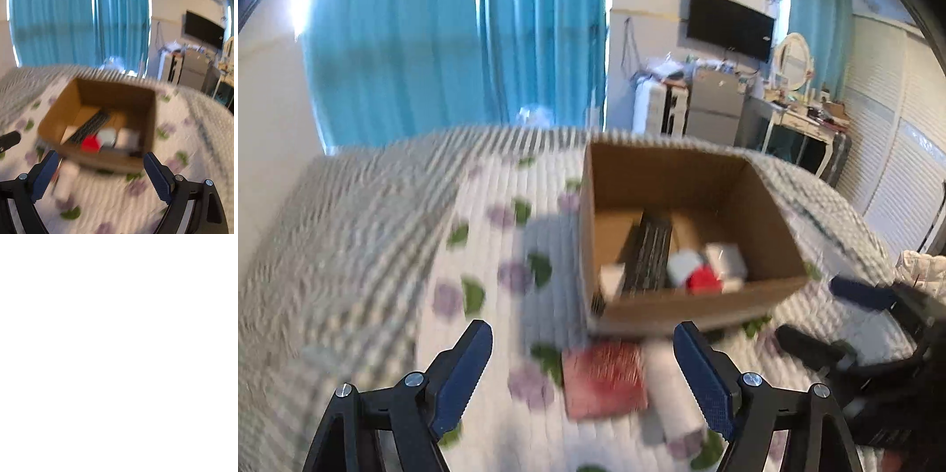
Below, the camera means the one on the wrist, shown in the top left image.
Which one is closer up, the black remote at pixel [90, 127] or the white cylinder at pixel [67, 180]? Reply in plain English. Between the black remote at pixel [90, 127] and the white cylinder at pixel [67, 180], the one that comes first in depth is the white cylinder.
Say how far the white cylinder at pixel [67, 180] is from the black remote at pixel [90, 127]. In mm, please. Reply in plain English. The distance from the white cylinder at pixel [67, 180] to the black remote at pixel [90, 127] is 139mm.
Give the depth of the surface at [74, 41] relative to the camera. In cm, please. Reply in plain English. From where the picture was taken, the surface at [74, 41] is about 132.6cm away.
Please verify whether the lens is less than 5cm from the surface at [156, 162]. no
